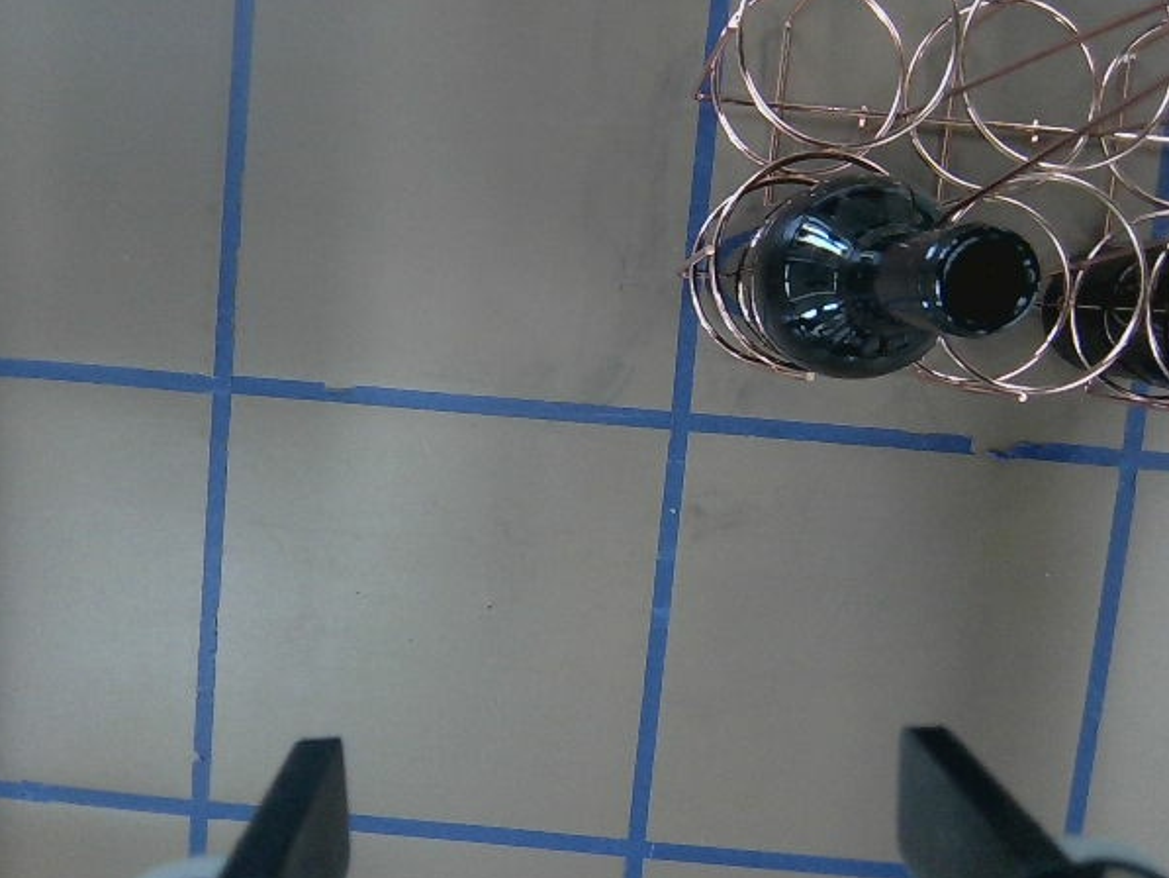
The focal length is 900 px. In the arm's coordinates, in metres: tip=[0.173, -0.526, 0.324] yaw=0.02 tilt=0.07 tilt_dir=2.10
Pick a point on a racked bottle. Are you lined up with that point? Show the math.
Racked bottle: at (831, 281)
Going straight down, the gripper lands at: (593, 507)
Gap right in the picture ~ 0.076 m
Gap up in the picture ~ 0.099 m
Picture right, in the arm's axes = (cos(yaw), sin(yaw)) = (cos(0.02), sin(0.02)) = (1.000, 0.020)
Picture up, in the arm's axes = (-sin(yaw), cos(yaw)) = (-0.020, 1.000)
Move = gap right * picture right + gap up * picture up = 0.076 * (1.000, 0.020) + 0.099 * (-0.020, 1.000) = (0.074, 0.101) m
Goal = tip + move = (0.173, -0.526) + (0.074, 0.101) = (0.247, -0.425) m
Distance to move = sqrt(0.074**2 + 0.101**2) = 0.125 m
Lined up (within 0.02 m)? 0.125 >= 0.02, so no
